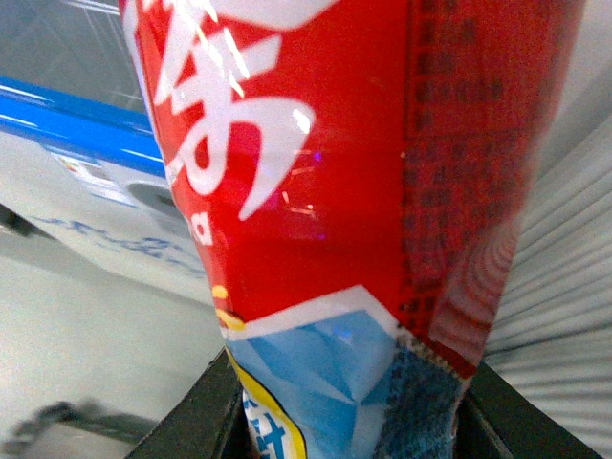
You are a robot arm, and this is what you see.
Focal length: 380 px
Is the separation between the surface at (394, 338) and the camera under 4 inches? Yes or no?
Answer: Yes.
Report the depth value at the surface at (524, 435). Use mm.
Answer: Around 61 millimetres.
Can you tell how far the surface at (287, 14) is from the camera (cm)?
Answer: Around 4.4 centimetres.
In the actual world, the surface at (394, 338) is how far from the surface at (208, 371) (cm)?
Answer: Around 3.9 centimetres.
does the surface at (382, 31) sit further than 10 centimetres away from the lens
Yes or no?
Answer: No.
